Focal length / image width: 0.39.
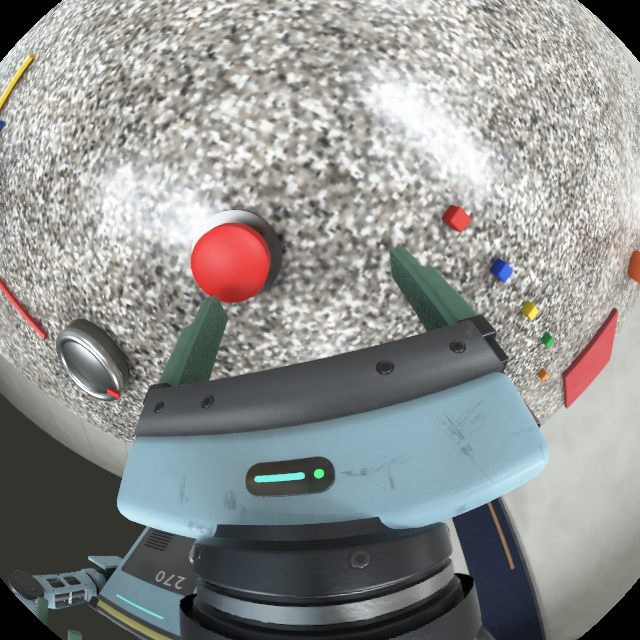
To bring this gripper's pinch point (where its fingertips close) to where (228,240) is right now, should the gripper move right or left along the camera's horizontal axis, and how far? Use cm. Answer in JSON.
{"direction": "left", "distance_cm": 4.8}

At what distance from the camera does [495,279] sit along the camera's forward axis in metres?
0.208

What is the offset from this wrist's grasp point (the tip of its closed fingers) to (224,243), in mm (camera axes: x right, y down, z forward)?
(-51, -27, -6)

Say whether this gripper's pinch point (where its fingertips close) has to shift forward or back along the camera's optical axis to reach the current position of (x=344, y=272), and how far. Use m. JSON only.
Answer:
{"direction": "forward", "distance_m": 0.044}

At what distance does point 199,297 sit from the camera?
19.5cm

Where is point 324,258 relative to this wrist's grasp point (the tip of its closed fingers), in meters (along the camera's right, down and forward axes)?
(0.014, -0.026, 0.037)

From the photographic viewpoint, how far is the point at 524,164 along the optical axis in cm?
14.3

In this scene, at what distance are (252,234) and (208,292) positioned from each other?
0.053 meters

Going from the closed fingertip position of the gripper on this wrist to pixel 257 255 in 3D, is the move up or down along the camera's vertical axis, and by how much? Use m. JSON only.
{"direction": "up", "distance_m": 0.020}

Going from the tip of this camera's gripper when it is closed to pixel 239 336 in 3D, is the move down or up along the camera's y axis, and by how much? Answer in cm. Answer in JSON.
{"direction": "down", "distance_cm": 3.7}

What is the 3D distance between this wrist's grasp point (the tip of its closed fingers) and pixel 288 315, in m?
0.066

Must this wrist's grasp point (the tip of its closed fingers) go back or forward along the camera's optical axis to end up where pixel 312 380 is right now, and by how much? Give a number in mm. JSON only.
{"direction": "back", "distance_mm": 88}

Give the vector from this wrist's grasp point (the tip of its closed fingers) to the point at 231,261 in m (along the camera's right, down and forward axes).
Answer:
(-0.047, -0.016, 0.001)

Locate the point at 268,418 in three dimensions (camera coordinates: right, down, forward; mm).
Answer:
(-13, 24, 56)

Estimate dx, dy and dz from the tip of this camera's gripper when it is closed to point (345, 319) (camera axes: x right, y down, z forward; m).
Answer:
(0.033, 0.021, 0.068)

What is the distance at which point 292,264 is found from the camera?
0.188 meters

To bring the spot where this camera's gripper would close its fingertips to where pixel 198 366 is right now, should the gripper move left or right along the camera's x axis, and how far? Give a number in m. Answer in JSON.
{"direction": "left", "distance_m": 0.049}

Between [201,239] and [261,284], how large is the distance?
0.171 ft

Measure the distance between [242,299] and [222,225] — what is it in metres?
0.054

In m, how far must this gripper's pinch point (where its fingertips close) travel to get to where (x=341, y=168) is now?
0.089
